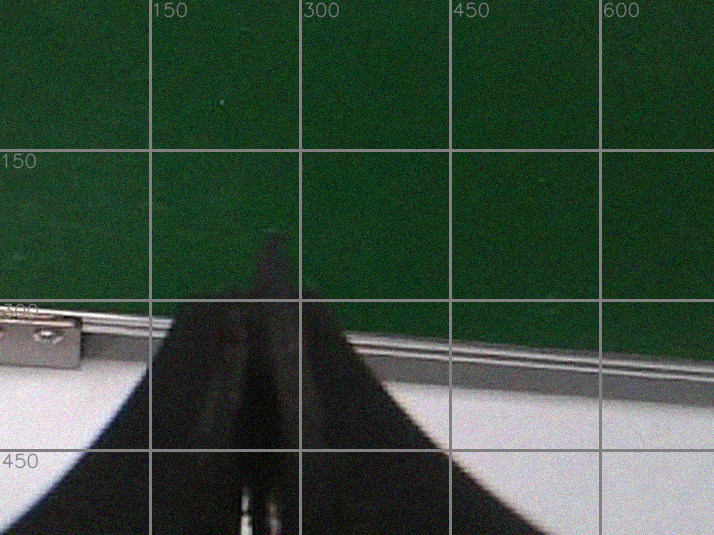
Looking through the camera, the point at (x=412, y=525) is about sixty-eight millimetres away.
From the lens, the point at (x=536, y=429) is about three hundred seventy-five millimetres away.
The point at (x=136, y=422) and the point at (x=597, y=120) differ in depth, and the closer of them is the point at (x=136, y=422).
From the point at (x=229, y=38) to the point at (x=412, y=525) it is two hundred fifty-nine millimetres.
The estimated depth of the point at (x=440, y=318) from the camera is three hundred three millimetres.
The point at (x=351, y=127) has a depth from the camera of three hundred twelve millimetres.
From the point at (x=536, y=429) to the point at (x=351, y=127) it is one hundred twenty-eight millimetres.
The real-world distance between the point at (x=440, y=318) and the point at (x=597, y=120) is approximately eighty-two millimetres.
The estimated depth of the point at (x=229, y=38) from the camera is three hundred ten millimetres.
